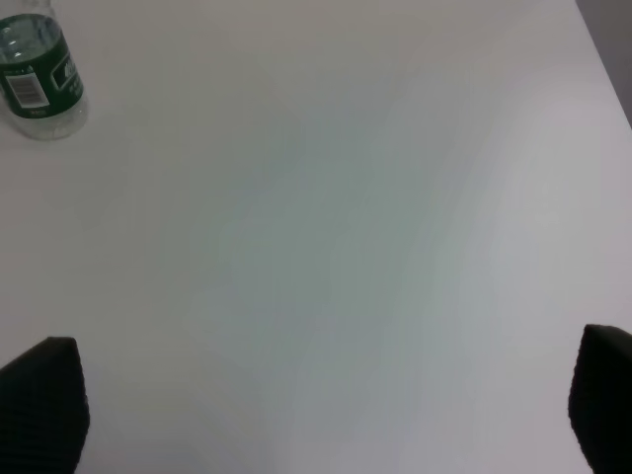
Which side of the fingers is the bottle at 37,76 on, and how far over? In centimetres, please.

16.7 centimetres left

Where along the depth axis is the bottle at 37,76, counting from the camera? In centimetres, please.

37.4 centimetres

